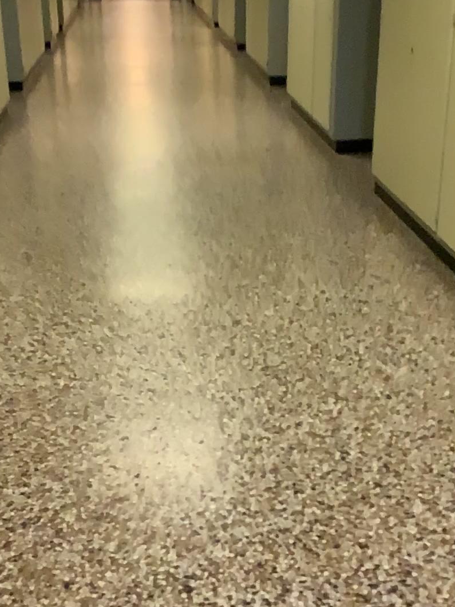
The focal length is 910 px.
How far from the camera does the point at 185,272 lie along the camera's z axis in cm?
427

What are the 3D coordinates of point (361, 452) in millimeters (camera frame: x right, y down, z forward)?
(413, 458, 2804)

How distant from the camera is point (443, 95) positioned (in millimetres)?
4190

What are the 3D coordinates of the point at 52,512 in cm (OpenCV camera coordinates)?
(-49, 58, 254)

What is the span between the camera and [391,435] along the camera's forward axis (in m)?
2.89

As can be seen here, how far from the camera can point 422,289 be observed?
13.3ft

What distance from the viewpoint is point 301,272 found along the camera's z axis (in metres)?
4.27

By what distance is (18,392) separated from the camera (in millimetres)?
3185

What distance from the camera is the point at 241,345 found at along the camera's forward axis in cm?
353

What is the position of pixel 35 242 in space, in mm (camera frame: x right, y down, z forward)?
(-993, -317, 4679)

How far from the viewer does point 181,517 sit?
2.52m

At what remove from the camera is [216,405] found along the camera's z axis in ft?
10.1
